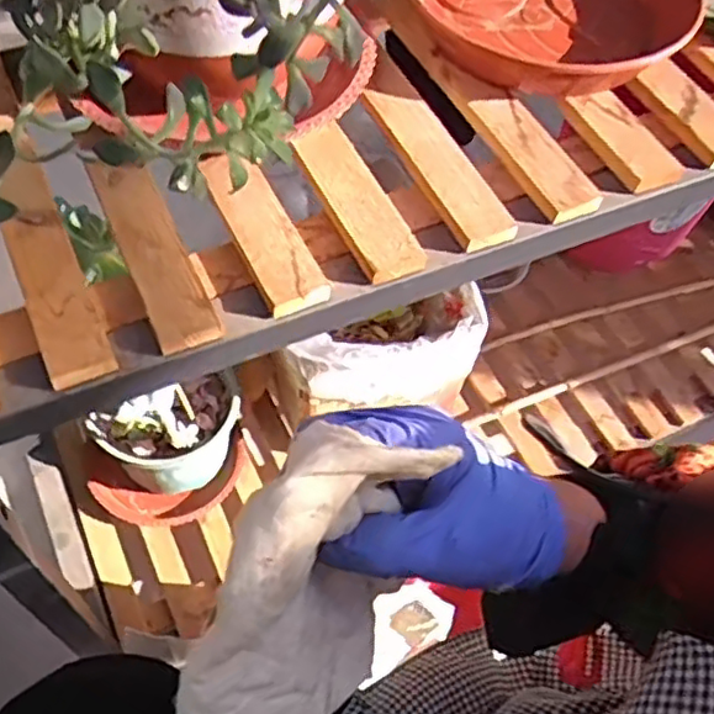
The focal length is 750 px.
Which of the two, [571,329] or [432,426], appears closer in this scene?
[432,426]

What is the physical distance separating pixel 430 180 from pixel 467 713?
0.32 metres

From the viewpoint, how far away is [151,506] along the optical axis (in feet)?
2.65

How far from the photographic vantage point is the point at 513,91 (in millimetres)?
449

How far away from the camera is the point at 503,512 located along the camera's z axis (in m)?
0.32

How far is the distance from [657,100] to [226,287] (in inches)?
10.99

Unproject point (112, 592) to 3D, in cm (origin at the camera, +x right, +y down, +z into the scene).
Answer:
(-25.0, 24.1, 74.9)

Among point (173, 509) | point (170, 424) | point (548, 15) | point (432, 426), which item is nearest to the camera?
point (432, 426)

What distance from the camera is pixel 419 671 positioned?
0.47 m

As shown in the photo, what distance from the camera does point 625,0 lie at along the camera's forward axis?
510mm

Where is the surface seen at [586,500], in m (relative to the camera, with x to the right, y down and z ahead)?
(0.110, 0.069, 0.366)

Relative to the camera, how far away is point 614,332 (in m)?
0.98

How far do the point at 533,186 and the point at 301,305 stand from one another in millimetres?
147

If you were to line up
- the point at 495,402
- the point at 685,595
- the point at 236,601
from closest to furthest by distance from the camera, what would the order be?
the point at 236,601 < the point at 685,595 < the point at 495,402

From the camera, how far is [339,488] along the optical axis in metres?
0.26

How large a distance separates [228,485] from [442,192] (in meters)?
0.53

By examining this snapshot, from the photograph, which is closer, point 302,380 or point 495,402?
point 302,380

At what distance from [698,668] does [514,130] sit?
285 mm

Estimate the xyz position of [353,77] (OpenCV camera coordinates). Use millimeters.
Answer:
(-3, -153, 422)

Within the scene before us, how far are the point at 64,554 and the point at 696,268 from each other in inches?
34.61

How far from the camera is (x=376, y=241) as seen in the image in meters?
0.38

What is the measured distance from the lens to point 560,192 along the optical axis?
0.41 meters
